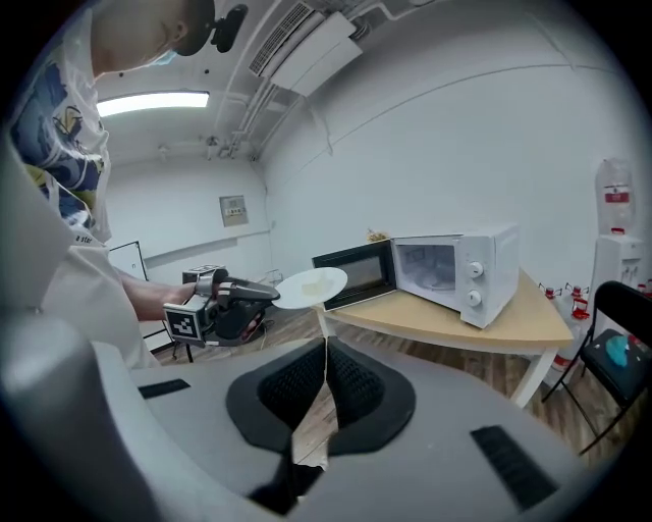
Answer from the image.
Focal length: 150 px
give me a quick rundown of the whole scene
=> A white microwave sits on a light wood-topped table in a white-walled room, and a person on the left is using a hand-held gripper with a white plate at its tip. On the right there's a black chair, a water dispenser with a large bottle on top, and some bottles with red caps on the floor. The near gripper's black fingers are at the bottom of the view.
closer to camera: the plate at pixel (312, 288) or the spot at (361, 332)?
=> The plate at pixel (312, 288).
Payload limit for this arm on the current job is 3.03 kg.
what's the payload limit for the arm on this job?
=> The payload limit is 3.03 kg.
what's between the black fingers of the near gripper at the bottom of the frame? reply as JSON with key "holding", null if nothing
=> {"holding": null}
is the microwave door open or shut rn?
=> The microwave door is open.
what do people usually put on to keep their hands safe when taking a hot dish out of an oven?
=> Oven mitts
